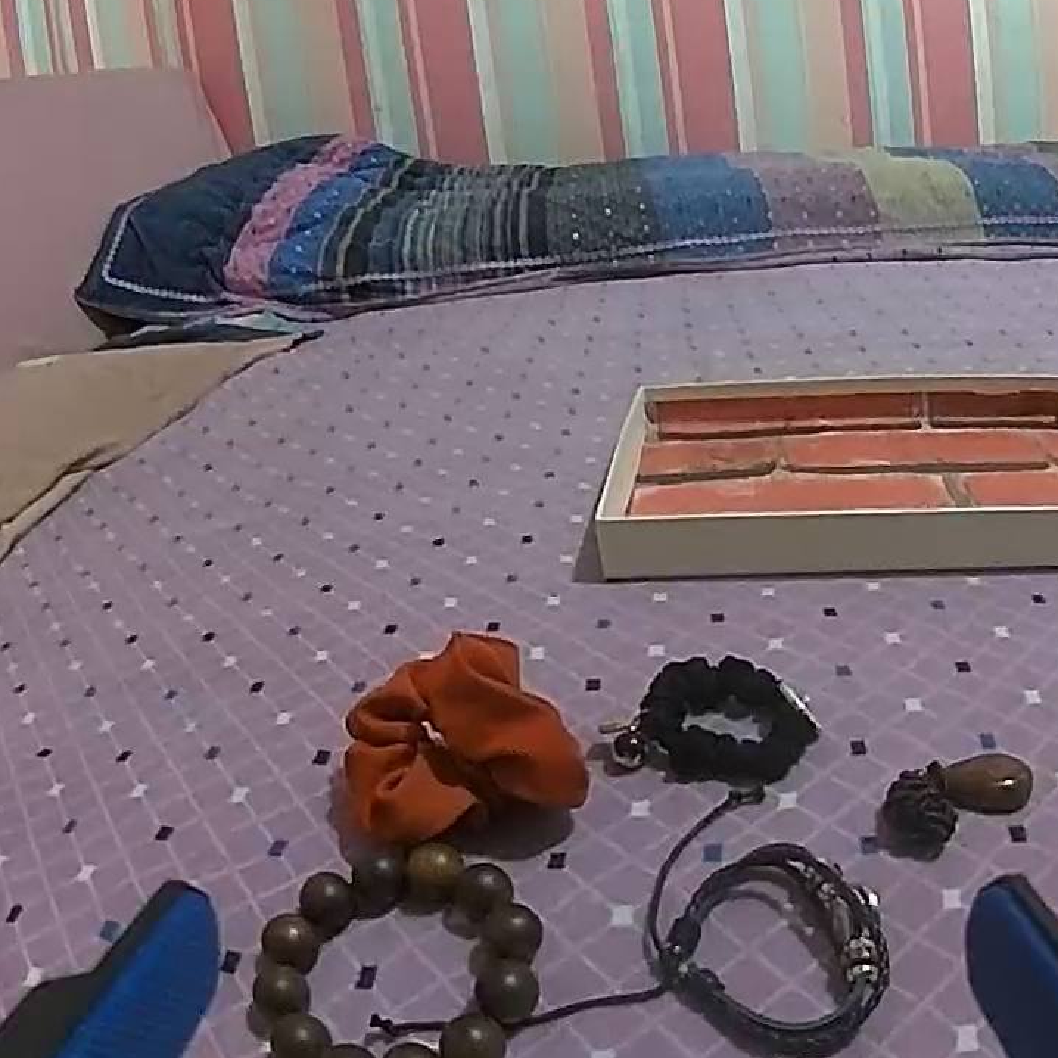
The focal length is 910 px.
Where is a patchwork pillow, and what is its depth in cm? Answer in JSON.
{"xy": [276, 236], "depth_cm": 135.0}
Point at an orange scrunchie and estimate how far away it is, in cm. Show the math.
Location: (448, 741)
Edge pixels: (438, 655), (472, 810)
Apparent span = √((472 - 438)² + (810 - 655)²) = 159 px
Physical span ≈ 5.5 cm
Distance = focal length · physical span / apparent span = 910 · 5.5 / 159 = 31.5 cm
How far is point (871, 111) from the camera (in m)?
1.660
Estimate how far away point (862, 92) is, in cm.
164.1
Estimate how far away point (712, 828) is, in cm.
31.0
